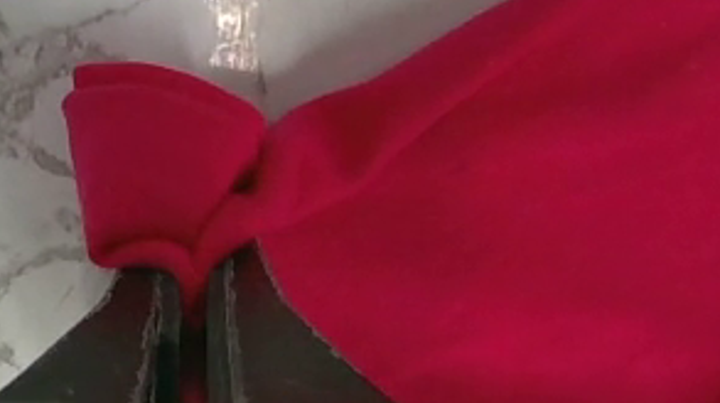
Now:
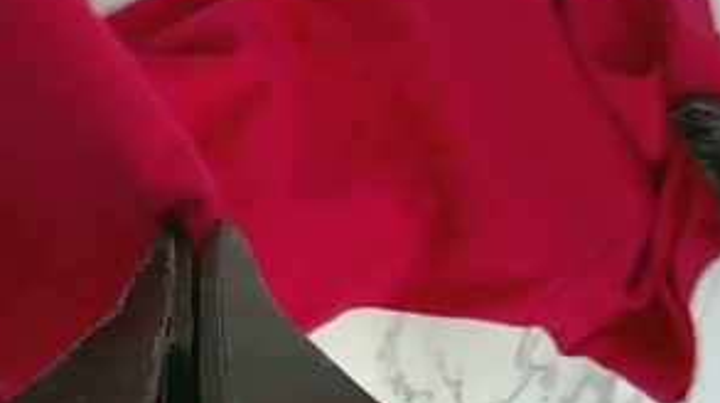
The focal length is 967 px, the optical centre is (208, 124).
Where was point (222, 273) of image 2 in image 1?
on the gripper
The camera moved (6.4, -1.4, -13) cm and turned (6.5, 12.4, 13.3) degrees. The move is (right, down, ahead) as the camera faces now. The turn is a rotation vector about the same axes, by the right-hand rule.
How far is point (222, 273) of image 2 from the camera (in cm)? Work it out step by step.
Same point in image 1: it moves with the camera, so can't triangulate
Depth: about 11.7 cm
